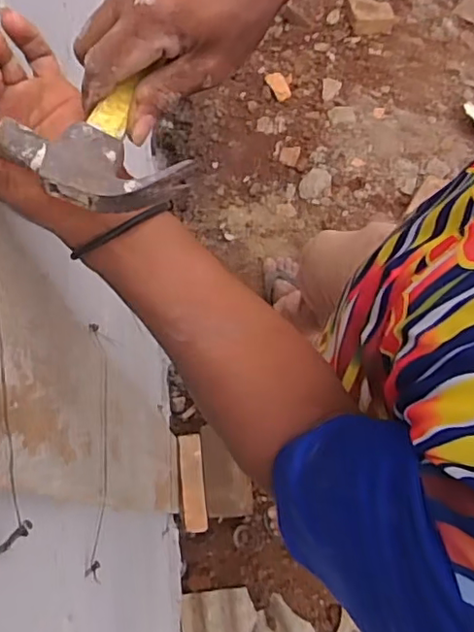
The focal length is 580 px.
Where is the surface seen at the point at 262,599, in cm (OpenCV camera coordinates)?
(5.6, 61.5, 126.1)

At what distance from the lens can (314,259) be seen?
0.906 meters

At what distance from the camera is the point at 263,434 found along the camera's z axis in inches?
14.76

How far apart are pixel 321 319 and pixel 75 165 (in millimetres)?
681

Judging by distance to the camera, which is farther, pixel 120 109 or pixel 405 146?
pixel 405 146

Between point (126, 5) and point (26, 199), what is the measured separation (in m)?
0.120

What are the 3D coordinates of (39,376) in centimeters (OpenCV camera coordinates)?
(-14.9, 4.5, 43.6)

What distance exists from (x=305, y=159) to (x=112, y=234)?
1171mm

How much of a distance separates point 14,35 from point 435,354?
12.10 inches

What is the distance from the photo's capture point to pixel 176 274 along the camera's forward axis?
36.8 cm

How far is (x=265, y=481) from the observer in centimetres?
37.7

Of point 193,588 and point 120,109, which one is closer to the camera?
point 120,109

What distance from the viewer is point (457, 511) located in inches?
7.63

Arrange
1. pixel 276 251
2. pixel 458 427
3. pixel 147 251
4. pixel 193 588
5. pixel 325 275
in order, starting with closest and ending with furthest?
1. pixel 458 427
2. pixel 147 251
3. pixel 325 275
4. pixel 193 588
5. pixel 276 251

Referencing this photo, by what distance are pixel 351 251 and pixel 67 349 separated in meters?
0.451

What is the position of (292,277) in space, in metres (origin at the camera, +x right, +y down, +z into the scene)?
(0.129, -0.090, 1.350)

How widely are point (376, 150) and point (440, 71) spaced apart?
0.986ft

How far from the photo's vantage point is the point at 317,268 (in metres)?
0.898

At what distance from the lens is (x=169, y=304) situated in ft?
1.212

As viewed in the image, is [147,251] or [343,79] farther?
[343,79]

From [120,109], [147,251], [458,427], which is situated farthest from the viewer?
[147,251]

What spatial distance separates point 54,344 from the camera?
18.98 inches

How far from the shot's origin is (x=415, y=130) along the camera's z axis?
1.453 metres
